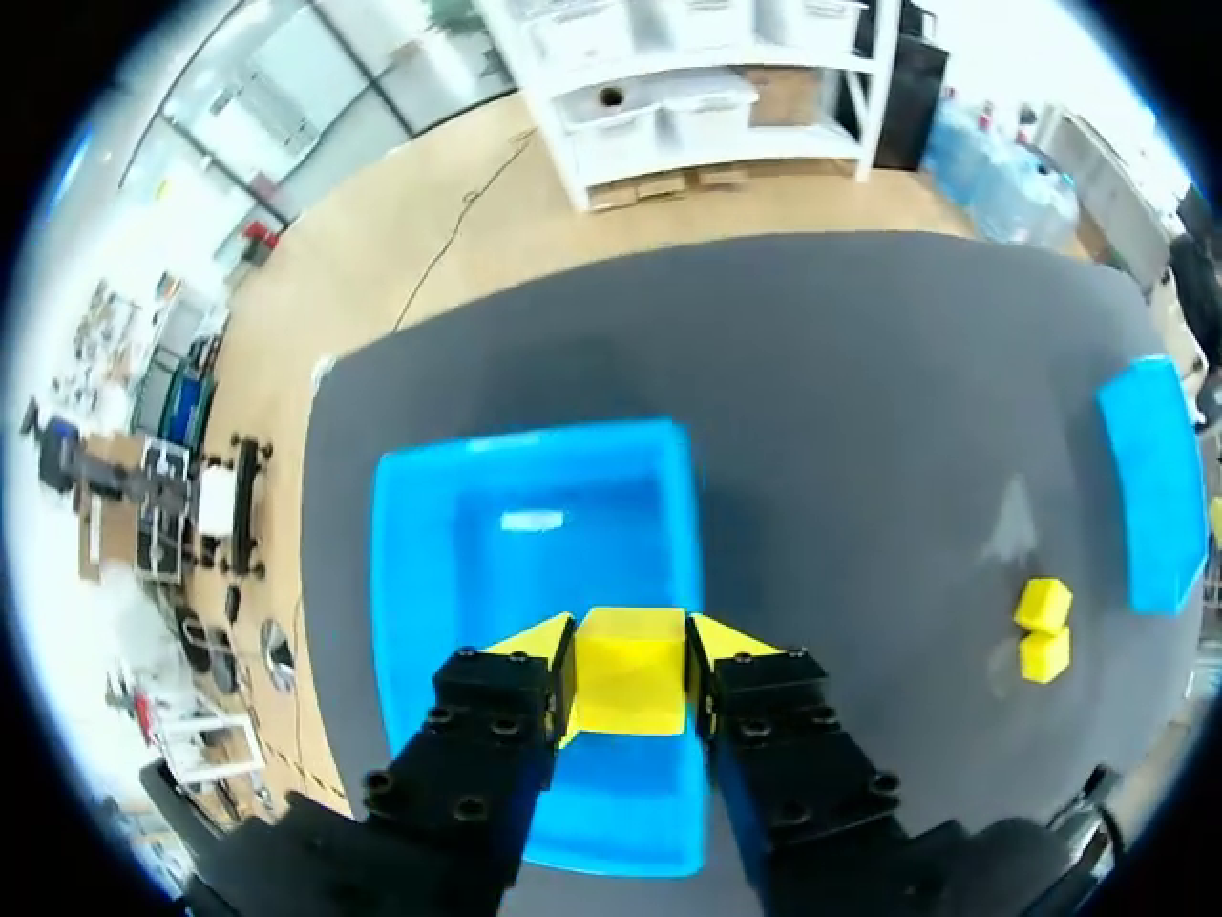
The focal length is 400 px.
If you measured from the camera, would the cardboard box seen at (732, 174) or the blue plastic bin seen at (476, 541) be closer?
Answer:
the blue plastic bin
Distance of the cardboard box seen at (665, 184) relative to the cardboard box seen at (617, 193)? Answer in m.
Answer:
0.173 meters
